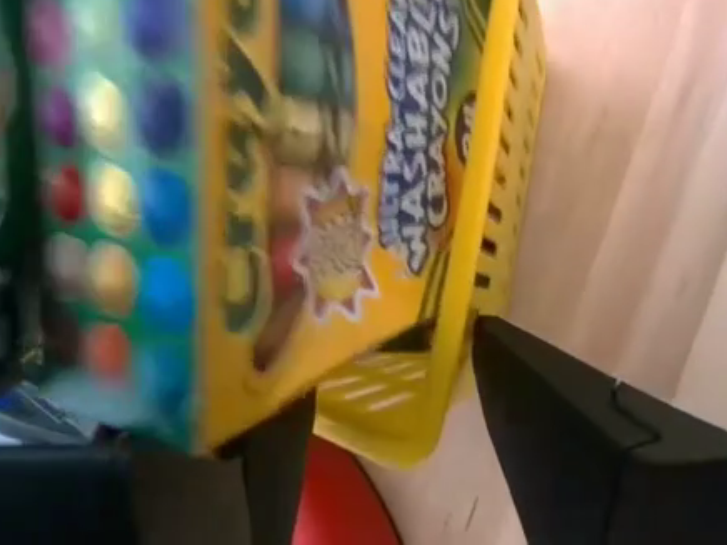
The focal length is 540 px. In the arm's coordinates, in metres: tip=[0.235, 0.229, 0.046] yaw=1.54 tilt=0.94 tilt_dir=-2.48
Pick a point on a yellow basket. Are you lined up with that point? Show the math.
Yellow basket: pixel (387, 392)
Going straight down, the gripper lands at: (399, 344)
Gap right in the image ~ 0.001 m
Gap up in the image ~ -0.010 m
Image right, in the arm's axes = (cos(yaw), sin(yaw)) = (cos(1.54), sin(1.54)) = (0.031, 1.000)
Image up, in the arm's axes = (-sin(yaw), cos(yaw)) = (-1.000, 0.031)
Move = gap right * image right + gap up * image up = 0.001 * (0.031, 1.000) + (-0.010) * (-1.000, 0.031) = (0.010, 0.001) m
Target = tip + move = (0.235, 0.229) + (0.010, 0.001) = (0.245, 0.230) m
Distance to move = sqrt(0.010**2 + 0.001**2) = 0.010 m
Lined up (within 0.02 m)? 0.010 < 0.02, so yes
